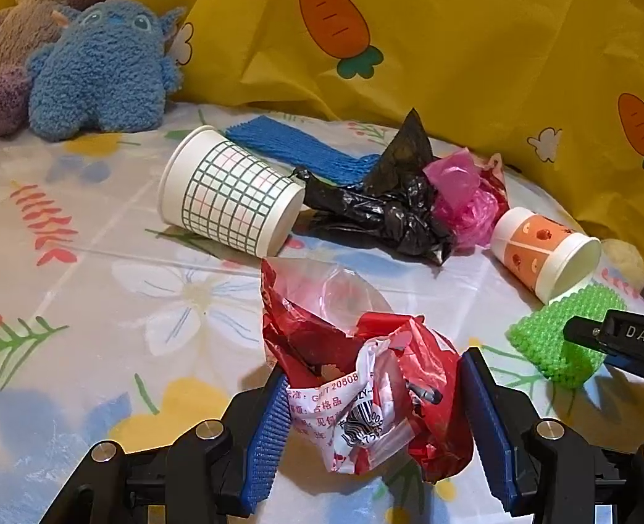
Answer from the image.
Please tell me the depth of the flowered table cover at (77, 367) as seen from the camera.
14.1 cm.
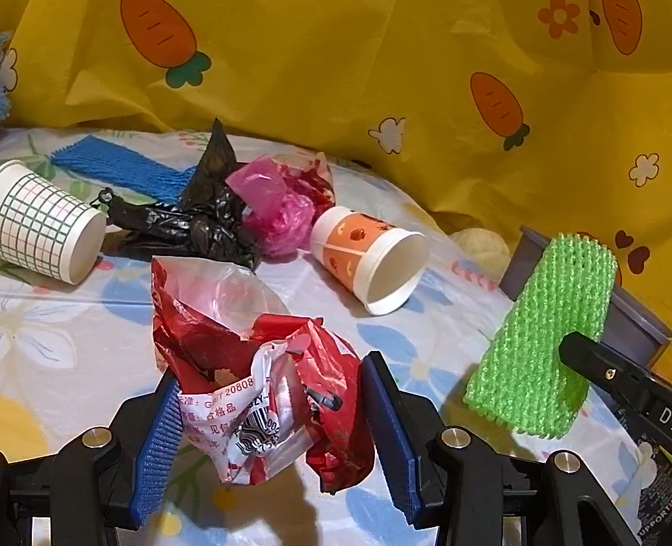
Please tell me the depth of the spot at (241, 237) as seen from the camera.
27.9 cm.
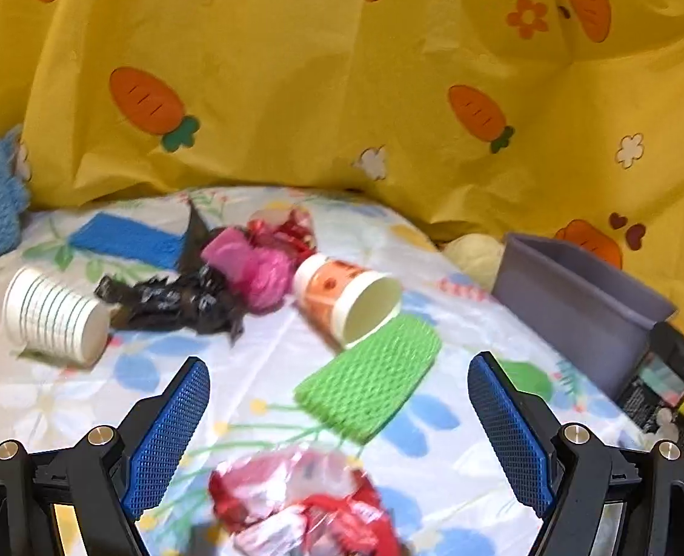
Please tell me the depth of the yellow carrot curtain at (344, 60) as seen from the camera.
41.0 cm.
